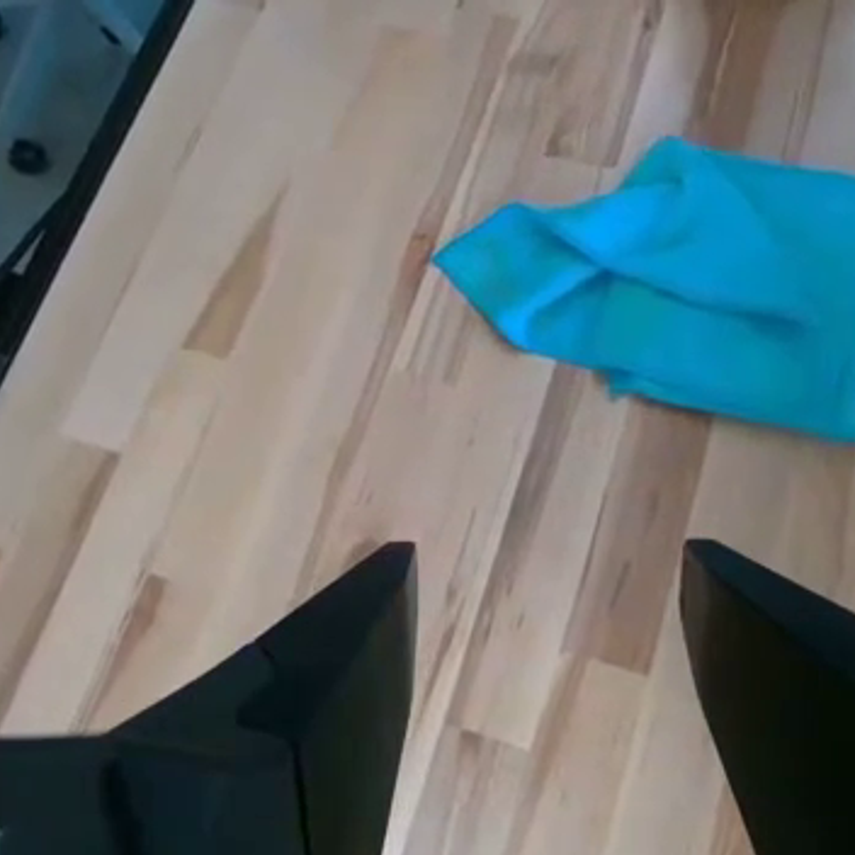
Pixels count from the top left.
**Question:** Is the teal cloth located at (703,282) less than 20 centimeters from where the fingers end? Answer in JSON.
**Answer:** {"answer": false}

